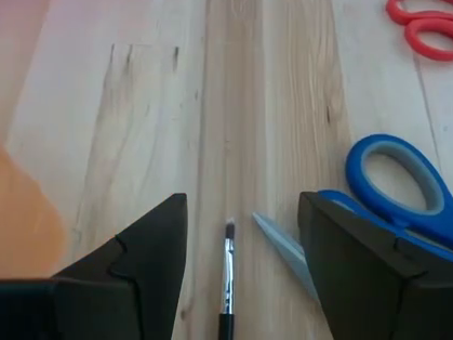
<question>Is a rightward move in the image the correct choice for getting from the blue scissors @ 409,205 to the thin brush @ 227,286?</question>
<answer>no</answer>
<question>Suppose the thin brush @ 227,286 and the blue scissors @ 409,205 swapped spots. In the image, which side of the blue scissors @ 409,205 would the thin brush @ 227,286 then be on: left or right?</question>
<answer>right</answer>
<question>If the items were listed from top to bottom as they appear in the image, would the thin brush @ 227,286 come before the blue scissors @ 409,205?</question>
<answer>no</answer>
